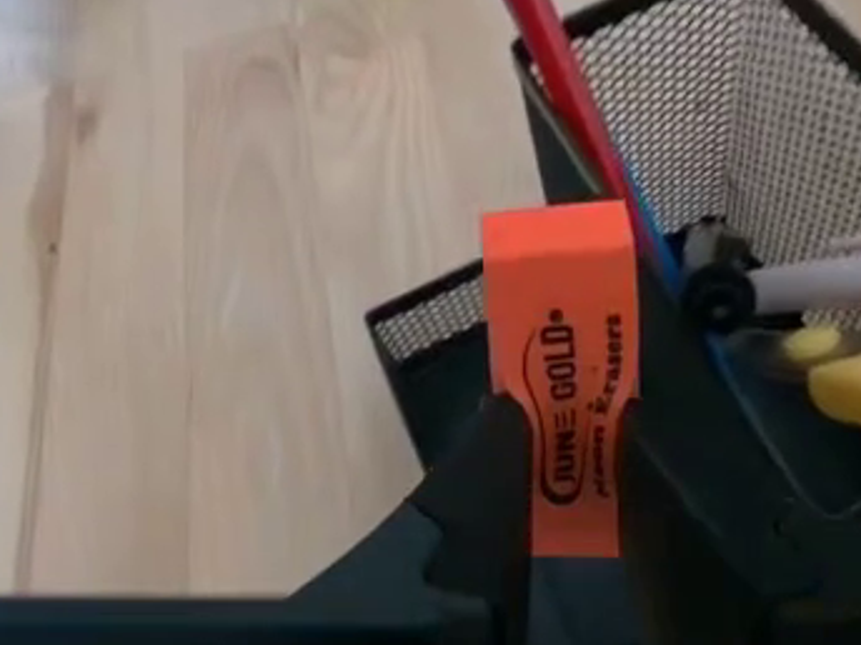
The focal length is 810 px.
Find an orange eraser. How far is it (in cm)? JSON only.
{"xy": [559, 248], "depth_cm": 10.1}
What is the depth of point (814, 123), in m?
0.158
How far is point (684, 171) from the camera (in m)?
0.198
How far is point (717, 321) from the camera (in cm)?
14.6
